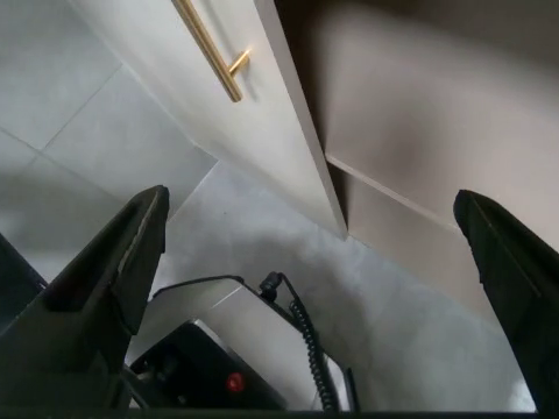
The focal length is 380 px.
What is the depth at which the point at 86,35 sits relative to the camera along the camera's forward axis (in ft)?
1.96

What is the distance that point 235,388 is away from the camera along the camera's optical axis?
69.7cm

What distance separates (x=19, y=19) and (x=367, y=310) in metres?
0.76

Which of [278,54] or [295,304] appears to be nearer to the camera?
[278,54]

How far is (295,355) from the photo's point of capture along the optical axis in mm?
695

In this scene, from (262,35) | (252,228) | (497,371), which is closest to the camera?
(262,35)

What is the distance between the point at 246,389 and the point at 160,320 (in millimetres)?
237

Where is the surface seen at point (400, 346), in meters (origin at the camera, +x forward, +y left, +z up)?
(0.750, -0.238, -0.270)

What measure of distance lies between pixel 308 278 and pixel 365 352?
191 millimetres

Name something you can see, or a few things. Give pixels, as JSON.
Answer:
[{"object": "grey tiled floor", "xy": [54, 116]}]

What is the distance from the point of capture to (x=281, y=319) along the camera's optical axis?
718 millimetres

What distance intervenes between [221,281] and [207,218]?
253 mm

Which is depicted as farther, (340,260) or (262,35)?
(340,260)

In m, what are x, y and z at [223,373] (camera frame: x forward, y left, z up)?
(0.714, 0.104, -0.304)

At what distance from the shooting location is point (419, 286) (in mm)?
762

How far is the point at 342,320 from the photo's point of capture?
31.49 inches

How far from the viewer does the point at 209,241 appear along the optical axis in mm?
976

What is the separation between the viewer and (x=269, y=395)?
2.243ft
